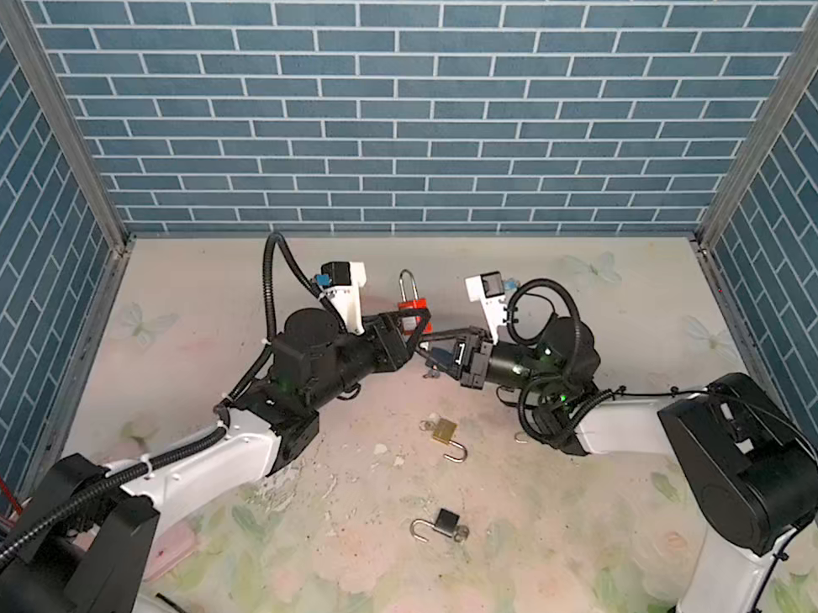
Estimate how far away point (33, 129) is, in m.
0.993
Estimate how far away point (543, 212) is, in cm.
124.1
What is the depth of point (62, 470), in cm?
46.6
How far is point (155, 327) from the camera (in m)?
1.087
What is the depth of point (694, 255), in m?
1.226
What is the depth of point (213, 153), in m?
1.126
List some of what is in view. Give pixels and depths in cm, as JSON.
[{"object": "large brass padlock", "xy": [444, 428], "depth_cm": 96.8}, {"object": "black padlock", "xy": [449, 523], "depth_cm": 86.4}, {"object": "pink pencil case", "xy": [180, 540], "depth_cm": 82.9}]
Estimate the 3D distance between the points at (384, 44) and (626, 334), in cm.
64.4
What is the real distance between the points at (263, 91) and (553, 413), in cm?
68.6
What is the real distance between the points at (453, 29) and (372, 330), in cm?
50.9
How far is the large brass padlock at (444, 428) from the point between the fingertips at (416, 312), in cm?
24.3
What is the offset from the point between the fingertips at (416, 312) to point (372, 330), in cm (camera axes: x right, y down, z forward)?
-5.5, 1.8, -9.4
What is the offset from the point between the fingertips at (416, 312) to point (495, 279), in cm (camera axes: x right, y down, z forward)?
10.0, -4.3, -2.8
